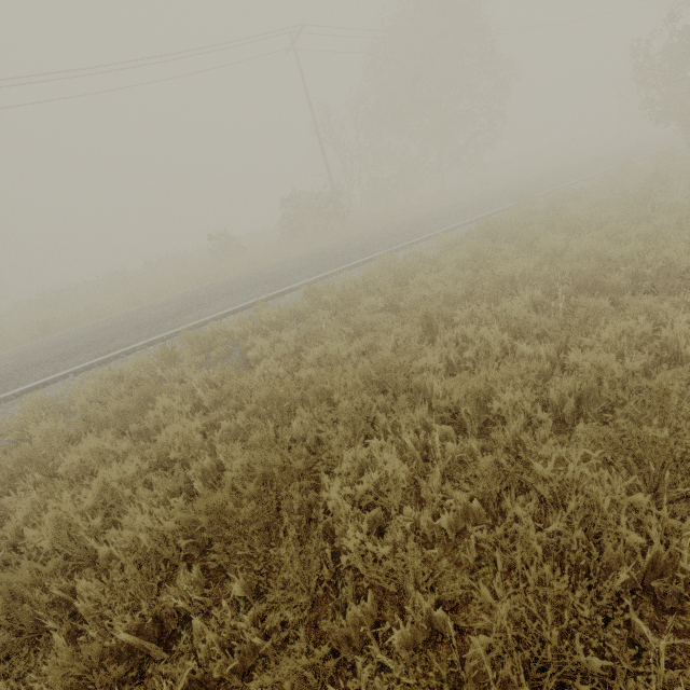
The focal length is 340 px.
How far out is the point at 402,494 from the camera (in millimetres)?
2893

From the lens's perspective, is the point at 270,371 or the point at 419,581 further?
the point at 270,371

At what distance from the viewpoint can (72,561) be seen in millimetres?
3365

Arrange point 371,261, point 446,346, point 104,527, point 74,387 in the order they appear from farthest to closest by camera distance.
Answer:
1. point 371,261
2. point 74,387
3. point 446,346
4. point 104,527

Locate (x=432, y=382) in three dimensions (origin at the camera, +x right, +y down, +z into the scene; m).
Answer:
(1.04, 0.44, 4.09)

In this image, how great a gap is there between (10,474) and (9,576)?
2.77m

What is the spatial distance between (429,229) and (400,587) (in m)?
13.8

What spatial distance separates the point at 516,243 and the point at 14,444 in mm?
10698

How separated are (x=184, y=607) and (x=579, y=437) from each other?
322 centimetres

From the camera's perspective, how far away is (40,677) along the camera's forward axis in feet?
7.38

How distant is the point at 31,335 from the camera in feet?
50.9

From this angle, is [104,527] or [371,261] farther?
[371,261]

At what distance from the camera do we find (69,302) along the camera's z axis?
23.8 metres

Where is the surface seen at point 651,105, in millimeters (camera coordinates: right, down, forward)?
(15225, -11907, 17125)

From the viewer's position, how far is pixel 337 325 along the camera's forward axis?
6785mm

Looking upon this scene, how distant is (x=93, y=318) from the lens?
16.6 meters

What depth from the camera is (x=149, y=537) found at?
2.76 m

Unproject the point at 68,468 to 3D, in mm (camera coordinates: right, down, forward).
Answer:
(-3281, 1465, 4094)

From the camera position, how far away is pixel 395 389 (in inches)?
176

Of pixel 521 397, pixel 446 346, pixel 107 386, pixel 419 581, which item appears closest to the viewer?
pixel 419 581

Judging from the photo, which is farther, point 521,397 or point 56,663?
point 521,397

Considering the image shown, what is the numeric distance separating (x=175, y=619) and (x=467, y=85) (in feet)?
114

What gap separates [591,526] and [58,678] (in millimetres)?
3374
